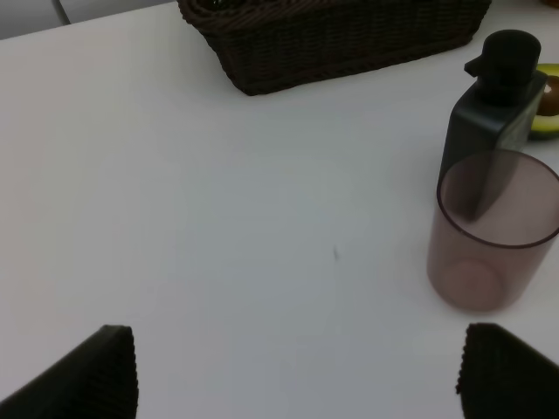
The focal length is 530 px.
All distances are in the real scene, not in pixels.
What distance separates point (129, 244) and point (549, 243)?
0.956 feet

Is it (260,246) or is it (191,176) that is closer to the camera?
(260,246)

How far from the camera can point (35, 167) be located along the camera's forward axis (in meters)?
0.470

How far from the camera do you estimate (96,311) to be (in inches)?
15.14

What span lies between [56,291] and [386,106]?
1.041ft

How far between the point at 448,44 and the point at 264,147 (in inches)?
8.30

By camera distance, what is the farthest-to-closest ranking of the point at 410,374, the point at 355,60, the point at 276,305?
the point at 355,60 > the point at 276,305 > the point at 410,374

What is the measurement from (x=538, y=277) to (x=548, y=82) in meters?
0.154

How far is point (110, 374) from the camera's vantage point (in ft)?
0.322

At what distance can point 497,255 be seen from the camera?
0.290 metres

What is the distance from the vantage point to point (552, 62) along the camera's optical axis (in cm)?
50.2

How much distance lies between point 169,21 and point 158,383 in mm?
396

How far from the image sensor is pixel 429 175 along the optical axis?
1.429 feet

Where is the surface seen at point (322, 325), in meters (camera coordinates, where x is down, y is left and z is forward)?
(0.081, -0.030, 0.366)

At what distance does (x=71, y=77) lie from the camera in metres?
0.539

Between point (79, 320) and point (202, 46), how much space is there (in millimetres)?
308

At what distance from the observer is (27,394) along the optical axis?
83 mm

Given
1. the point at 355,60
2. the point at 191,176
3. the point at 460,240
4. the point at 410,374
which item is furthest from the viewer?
the point at 355,60

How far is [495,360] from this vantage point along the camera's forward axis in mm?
100

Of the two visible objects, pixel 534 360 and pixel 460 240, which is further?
pixel 460 240

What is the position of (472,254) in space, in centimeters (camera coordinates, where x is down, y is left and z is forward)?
(2.7, -10.9, 30.0)

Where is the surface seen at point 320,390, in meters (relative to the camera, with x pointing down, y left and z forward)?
(0.117, -0.026, 0.340)

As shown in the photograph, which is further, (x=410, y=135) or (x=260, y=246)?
(x=410, y=135)
